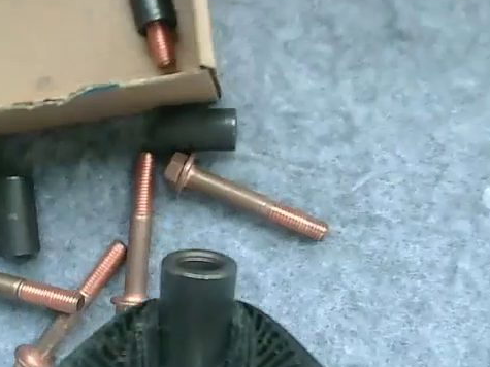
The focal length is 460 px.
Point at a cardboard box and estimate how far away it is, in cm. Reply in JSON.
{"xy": [53, 104], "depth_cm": 16.6}
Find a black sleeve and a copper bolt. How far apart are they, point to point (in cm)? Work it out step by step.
Black sleeve: pixel (196, 285), depth: about 10.2 cm
Copper bolt: pixel (245, 195), depth: about 20.2 cm
Difference across the image: about 3.0 cm
Depth difference = 20.2 - 10.2 = 10.0 cm
Straight-line distance = sqrt(difference across the image^2 + depth difference^2) = sqrt(3.0^2 + 10.0^2) = 10.4 cm
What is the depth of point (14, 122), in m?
0.19
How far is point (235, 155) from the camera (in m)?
0.21
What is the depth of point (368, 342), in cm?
20.8
